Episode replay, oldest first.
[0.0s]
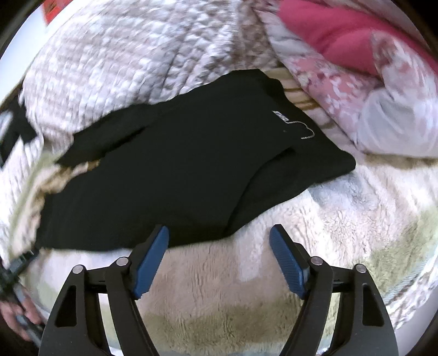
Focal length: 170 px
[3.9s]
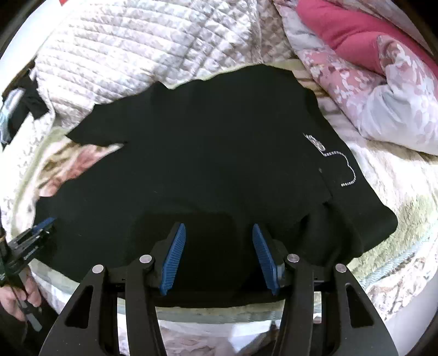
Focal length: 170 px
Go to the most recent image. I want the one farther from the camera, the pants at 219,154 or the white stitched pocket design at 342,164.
Of the pants at 219,154 and the white stitched pocket design at 342,164, the one sitting further away is the pants.

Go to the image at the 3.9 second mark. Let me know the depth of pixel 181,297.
The distance from the camera to pixel 181,297 is 4.3 inches.

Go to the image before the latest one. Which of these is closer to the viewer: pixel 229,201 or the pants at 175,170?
In the comparison between pixel 229,201 and the pants at 175,170, the closer to the camera is pixel 229,201.

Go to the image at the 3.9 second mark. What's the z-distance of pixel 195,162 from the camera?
The distance between the lens and pixel 195,162 is 6.8 inches.

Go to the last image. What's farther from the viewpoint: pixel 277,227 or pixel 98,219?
Out of pixel 277,227 and pixel 98,219, the one further from the camera is pixel 98,219.

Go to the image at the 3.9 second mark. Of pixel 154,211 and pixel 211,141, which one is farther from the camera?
Of pixel 211,141 and pixel 154,211, the one with the larger depth is pixel 211,141.

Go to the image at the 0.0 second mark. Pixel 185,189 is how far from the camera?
Relative to the camera, pixel 185,189 sits at a depth of 6.2 inches.

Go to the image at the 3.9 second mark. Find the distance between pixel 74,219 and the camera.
The distance from the camera to pixel 74,219 is 7.0 inches.

